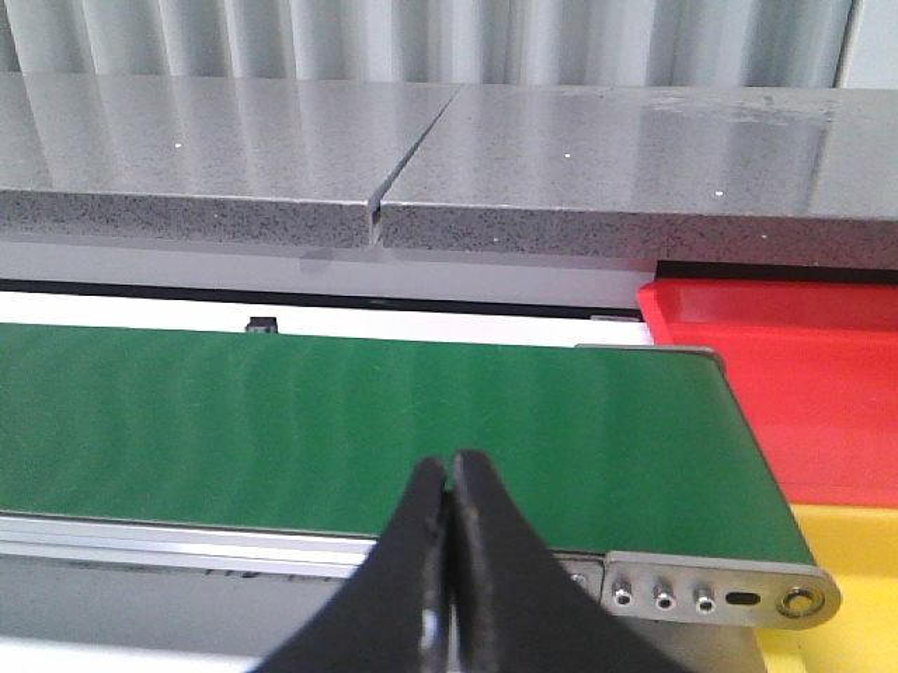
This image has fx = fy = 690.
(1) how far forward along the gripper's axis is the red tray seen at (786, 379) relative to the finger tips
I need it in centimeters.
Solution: The red tray seen at (786, 379) is 34.3 centimeters ahead.
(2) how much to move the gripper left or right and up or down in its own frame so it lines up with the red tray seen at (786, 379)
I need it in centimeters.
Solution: In the gripper frame, pointing the fingers straight at the red tray seen at (786, 379) calls for a shift of 23.2 centimeters right and 13.8 centimeters down.
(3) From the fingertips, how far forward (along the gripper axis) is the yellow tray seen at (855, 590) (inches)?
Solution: 6.3 inches forward.
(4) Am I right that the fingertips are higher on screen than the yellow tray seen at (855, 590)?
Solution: Yes.
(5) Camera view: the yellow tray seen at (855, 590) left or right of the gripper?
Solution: The yellow tray seen at (855, 590)? right.
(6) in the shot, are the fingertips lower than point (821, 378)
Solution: Yes.
